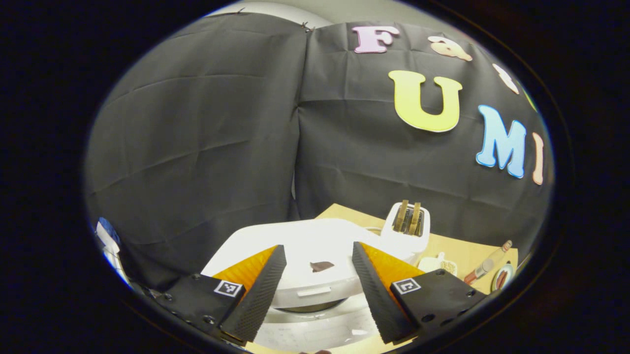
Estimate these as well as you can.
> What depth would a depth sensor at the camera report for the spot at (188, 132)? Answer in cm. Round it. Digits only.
38
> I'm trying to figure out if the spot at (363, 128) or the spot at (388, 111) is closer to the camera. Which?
spot at (388, 111)
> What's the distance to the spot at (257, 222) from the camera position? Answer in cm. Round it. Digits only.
69
